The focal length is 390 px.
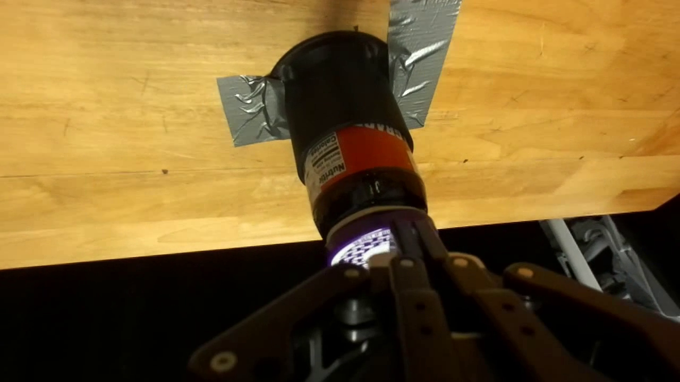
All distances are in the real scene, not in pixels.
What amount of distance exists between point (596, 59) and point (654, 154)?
26.3cm

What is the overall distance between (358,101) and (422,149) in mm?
167

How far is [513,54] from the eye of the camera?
0.304 m

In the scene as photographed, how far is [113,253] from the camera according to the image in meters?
0.420

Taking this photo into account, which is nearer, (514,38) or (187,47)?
(187,47)

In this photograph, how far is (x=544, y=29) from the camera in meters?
0.288

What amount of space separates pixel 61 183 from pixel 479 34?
1.133 ft

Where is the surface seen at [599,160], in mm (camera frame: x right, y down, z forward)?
(320, -41, 484)

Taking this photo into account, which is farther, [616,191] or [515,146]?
[616,191]

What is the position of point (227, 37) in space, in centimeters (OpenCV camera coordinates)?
(-7.0, -9.6, 24.1)

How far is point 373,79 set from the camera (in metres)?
0.252

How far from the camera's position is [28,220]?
346 millimetres

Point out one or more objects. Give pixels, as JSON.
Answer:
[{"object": "thin pale band", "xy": [372, 211]}]

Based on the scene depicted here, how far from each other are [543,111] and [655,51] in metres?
0.095

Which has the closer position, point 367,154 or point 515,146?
point 367,154

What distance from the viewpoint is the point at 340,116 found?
0.228 m

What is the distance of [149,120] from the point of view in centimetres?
28.2

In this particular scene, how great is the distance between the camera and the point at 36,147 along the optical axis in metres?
0.280
